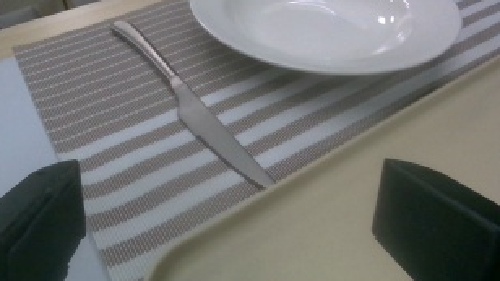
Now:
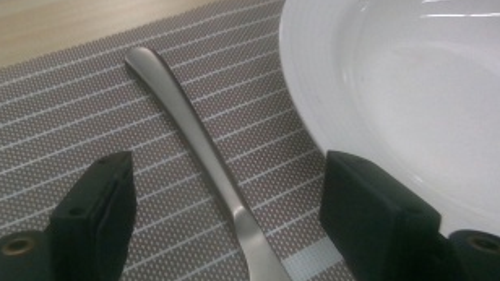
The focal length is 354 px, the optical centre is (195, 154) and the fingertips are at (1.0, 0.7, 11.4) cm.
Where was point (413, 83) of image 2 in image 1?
[280, 21]
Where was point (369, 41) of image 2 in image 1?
[250, 4]
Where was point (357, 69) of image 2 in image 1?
[241, 16]
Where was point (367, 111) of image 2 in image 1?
[251, 33]
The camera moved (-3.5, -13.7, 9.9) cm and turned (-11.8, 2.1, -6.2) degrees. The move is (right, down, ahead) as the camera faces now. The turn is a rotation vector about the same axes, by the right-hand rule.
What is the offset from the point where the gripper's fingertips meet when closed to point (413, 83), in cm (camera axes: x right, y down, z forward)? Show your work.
Match in image 1: (280, 21)
Lens distortion: small
Corrected for the turn = (280, 21) rotated by (11.8, -2.1, 6.2) degrees = (294, -58)
Parallax in y = -58 - 83 = -141 px
Pixels from centre = -58 - 154 = -212 px
Depth = (focal length × move down - pixels from centre × move ahead) / parallax = (354 × (-13.7) - (-212) × 9.9) / (-141) = (-4849.8 - (-2098.8)) / (-141) = -2751 / (-141) = 19.5 cm
Right of the camera = (x - centre x) × depth / focal length = (413 - 195) × 19.5 / 354 = 12.0 cm
Down from the camera = (y - centre y) × depth / focal length = (83 - 154) × 19.5 / 354 = -3.9 cm
Offset = (right, down, depth) - fingertips = (12.0, -3.9, 19.5) - (1.0, 0.7, 11.4) = (11.0, -4.6, 8.1) cm
If I closed now, would that point be between the fingertips? no
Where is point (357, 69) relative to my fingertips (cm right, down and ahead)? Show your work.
Match in image 1: (241, 16)
Lens distortion: small
Corrected for the turn = (241, 16) rotated by (11.8, -2.1, 6.2) degrees = (253, -70)
Parallax in y = -70 - 69 = -139 px
Pixels from centre = -70 - 154 = -224 px
Depth = (focal length × move down - pixels from centre × move ahead) / parallax = (354 × (-13.7) - (-224) × 9.9) / (-139) = (-4849.8 - (-2217.6)) / (-139) = -2632.2 / (-139) = 18.9 cm
Right of the camera ≈ 8.8 cm
Down from the camera ≈ -4.6 cm
Offset = (right, down, depth) - fingertips = (8.8, -4.6, 18.9) - (1.0, 0.7, 11.4) = (7.8, -5.3, 7.5) cm
If I closed now, would that point be between the fingertips? no
